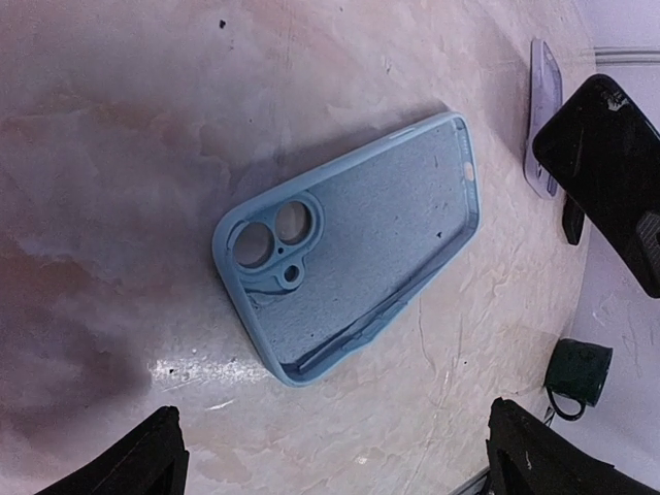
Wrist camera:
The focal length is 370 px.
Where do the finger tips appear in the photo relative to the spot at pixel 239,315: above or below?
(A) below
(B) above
(A) below
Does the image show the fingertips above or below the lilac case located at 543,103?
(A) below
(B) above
(A) below
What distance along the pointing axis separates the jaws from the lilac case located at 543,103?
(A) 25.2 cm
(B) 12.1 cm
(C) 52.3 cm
(A) 25.2 cm
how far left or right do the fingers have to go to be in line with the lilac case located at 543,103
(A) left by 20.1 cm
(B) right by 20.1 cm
(B) right by 20.1 cm
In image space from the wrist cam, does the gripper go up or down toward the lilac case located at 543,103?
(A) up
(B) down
(A) up
